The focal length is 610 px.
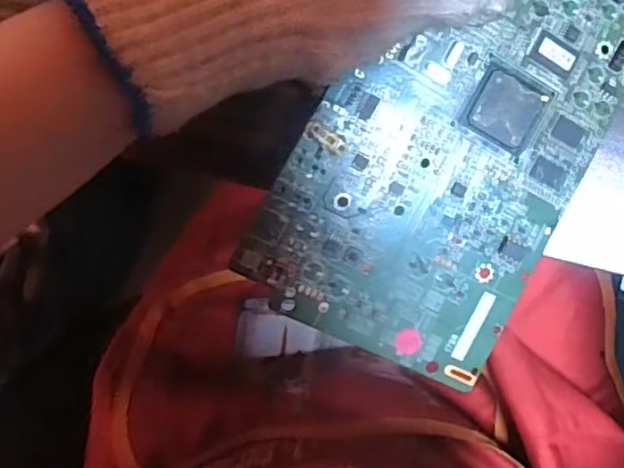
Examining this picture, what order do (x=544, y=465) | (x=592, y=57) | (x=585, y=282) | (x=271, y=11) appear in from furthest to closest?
(x=585, y=282)
(x=544, y=465)
(x=592, y=57)
(x=271, y=11)

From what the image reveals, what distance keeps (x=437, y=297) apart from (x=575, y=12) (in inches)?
4.81

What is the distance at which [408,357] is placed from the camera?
0.780ft

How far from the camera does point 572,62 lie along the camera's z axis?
0.212 meters

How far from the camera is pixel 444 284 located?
0.760 feet

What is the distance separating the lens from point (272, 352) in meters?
0.437

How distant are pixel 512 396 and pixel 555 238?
16.3 centimetres

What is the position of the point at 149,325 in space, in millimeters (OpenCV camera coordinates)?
(-101, 57, 458)

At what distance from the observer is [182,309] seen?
0.455 metres

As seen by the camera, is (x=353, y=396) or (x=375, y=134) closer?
(x=375, y=134)

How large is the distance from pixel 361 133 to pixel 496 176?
55mm

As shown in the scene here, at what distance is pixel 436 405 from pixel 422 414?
1.4 cm

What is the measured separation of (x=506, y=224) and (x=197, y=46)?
131 mm

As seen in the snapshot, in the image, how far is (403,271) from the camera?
23.0cm

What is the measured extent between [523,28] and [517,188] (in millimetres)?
61

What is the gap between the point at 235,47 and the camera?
0.524 ft

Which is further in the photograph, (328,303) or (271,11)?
(328,303)

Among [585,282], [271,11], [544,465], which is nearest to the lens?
[271,11]

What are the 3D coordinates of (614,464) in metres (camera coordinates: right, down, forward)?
(0.202, 0.154, 0.400)

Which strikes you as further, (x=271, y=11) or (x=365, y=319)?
(x=365, y=319)

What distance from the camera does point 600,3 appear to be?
20.8cm

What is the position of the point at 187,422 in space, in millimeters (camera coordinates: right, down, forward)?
(-64, 103, 394)

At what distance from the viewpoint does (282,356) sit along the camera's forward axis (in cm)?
43.9
